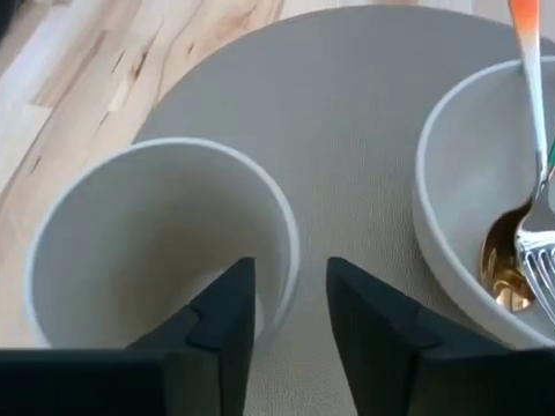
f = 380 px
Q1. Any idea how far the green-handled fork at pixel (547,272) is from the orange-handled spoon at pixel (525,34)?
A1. About 124 millimeters apart.

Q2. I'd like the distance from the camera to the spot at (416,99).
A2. 277 millimeters from the camera.

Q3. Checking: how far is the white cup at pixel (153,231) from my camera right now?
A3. About 159 millimeters from the camera.

